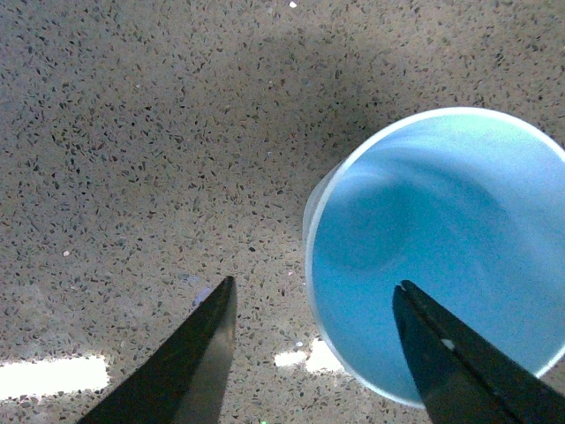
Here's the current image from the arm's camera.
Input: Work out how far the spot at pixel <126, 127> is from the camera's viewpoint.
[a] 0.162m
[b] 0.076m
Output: a
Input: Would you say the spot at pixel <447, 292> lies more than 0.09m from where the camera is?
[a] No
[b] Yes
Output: b
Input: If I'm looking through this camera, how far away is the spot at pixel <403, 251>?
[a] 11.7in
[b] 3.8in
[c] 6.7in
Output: c
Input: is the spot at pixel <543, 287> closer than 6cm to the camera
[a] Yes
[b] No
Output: b
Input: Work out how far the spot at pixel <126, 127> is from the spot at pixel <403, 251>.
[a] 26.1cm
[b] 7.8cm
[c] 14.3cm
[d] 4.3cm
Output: c
